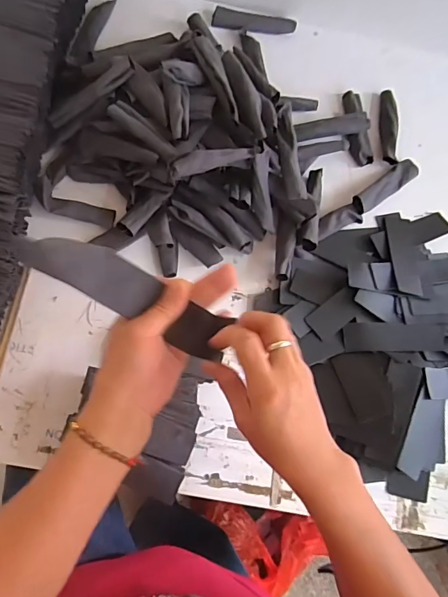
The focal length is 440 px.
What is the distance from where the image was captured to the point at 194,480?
2.039 ft

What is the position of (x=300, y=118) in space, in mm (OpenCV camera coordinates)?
(137, -330, 821)

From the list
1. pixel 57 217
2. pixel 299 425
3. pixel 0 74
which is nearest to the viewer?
pixel 299 425

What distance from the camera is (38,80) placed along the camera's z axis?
58.6 centimetres

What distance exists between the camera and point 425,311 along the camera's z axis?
71.9 centimetres

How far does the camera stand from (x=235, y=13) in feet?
2.698

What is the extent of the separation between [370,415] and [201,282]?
413 mm

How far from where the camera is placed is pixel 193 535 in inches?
32.75

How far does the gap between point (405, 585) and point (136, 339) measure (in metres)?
0.279

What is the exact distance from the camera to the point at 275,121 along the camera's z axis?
65.9cm

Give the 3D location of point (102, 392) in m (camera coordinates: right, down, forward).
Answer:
(-0.100, 0.077, 0.348)

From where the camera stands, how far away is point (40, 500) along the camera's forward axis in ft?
1.063

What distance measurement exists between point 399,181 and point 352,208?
0.335ft

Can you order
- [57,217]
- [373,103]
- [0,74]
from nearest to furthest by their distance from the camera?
[0,74]
[57,217]
[373,103]

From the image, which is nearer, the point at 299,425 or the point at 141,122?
the point at 299,425

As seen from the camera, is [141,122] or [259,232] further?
[259,232]

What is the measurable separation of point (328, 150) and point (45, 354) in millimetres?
588

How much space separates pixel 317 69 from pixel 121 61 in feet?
1.425

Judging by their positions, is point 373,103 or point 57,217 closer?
point 57,217

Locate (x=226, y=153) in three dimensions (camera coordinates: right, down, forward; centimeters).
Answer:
(0.1, -20.3, 61.5)

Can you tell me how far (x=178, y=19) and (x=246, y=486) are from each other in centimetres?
81.8

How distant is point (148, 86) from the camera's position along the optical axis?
0.627 metres

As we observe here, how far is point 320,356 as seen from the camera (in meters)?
0.701
